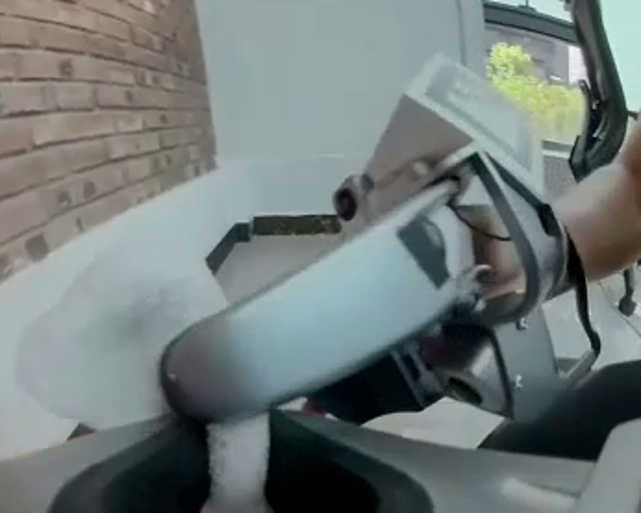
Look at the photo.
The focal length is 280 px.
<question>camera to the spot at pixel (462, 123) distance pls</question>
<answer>It's 10.2 cm away.</answer>
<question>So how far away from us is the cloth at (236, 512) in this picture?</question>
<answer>8.4 cm, roughly.</answer>
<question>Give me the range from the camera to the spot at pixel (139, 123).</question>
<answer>About 58.3 cm from the camera.</answer>
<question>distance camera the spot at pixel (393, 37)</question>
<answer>Close to 99.4 cm.</answer>
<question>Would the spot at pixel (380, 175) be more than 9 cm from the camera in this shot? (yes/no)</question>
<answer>Yes</answer>
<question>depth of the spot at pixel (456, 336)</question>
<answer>It's roughly 12.1 cm from the lens.</answer>
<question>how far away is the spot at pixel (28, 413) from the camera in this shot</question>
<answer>It's 22.2 cm away.</answer>
